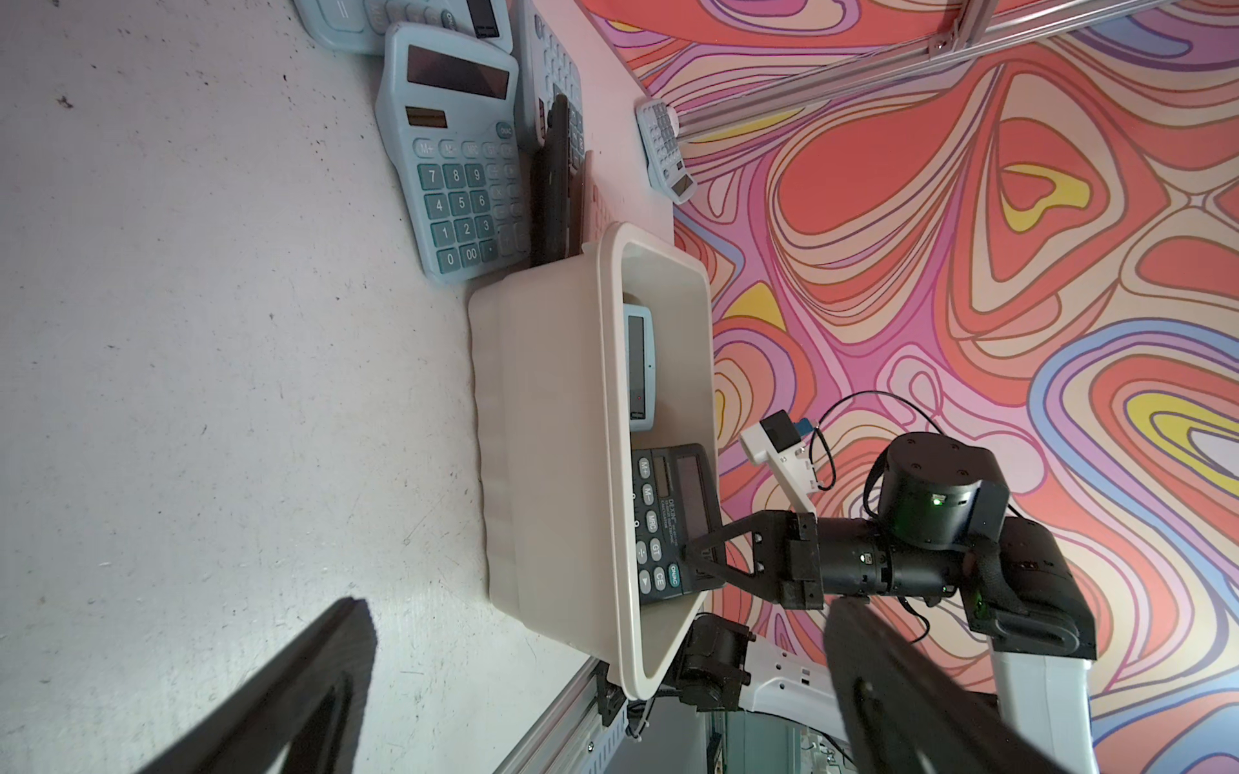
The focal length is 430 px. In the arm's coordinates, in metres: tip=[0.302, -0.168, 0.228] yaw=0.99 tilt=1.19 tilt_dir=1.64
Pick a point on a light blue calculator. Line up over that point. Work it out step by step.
Light blue calculator: pixel (445, 103)
Spot straight below the gripper: (188, 532)
Gap right in the picture ≈ 0.097 m
Gap up in the picture ≈ 0.250 m
Picture right, in the arm's axes = (cos(yaw), sin(yaw)) = (cos(0.99), sin(0.99)) = (0.549, 0.836)
Picture up, in the arm's axes = (-sin(yaw), cos(yaw)) = (-0.836, 0.549)
Move = gap right × picture right + gap up × picture up = 0.097 × (0.549, 0.836) + 0.250 × (-0.836, 0.549) = (-0.156, 0.218) m
Target = tip + move = (0.302, -0.168) + (-0.156, 0.218) = (0.146, 0.050) m
Length of the move = √((-0.156)² + 0.218²) = 0.268 m
Lined up to begin with (within 0.02 m)? 0.268 ≥ 0.02, so no
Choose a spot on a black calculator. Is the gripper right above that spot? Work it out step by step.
Black calculator: pixel (677, 511)
Spot straight below the gripper: (188, 532)
Gap right in the picture ≈ 0.292 m
Gap up in the picture ≈ -0.024 m (measured parallel to the ground, though from here the point appears above the landing spot)
Picture right, in the arm's axes = (cos(yaw), sin(yaw)) = (cos(0.99), sin(0.99)) = (0.549, 0.836)
Picture up, in the arm's axes = (-sin(yaw), cos(yaw)) = (-0.836, 0.549)
Move = gap right × picture right + gap up × picture up = 0.292 × (0.549, 0.836) + (-0.024) × (-0.836, 0.549) = (0.180, 0.231) m
Target = tip + move = (0.302, -0.168) + (0.180, 0.231) = (0.482, 0.063) m
Length of the move = √(0.180² + 0.231²) = 0.293 m
Lined up (within 0.02 m)? 0.293 ≥ 0.02, so no
